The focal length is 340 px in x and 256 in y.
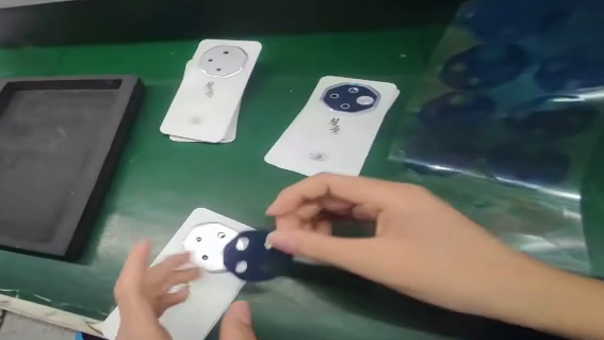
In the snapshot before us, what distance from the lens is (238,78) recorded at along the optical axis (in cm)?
39.2

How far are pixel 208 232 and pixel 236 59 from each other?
25.9cm

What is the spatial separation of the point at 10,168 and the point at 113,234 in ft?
0.597

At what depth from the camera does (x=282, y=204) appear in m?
0.240

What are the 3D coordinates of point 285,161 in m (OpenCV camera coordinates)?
(-0.015, -0.011, 0.371)

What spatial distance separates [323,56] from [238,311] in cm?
47.2

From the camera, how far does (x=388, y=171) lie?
386 mm

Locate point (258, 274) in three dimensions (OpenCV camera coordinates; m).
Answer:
(-0.027, 0.092, 0.243)

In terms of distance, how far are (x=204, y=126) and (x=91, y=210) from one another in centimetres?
17.2

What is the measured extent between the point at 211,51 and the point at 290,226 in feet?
0.964

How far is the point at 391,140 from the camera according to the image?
39.9 cm

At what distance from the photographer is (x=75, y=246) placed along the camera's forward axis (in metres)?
0.272

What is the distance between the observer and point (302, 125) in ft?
1.306

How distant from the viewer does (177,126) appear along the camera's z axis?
0.367 metres

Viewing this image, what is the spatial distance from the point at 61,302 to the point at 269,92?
0.373 meters

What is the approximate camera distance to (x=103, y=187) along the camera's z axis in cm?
31.3

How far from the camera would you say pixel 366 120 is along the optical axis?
0.411m

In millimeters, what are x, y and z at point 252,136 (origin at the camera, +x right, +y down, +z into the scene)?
(-48, -48, 385)
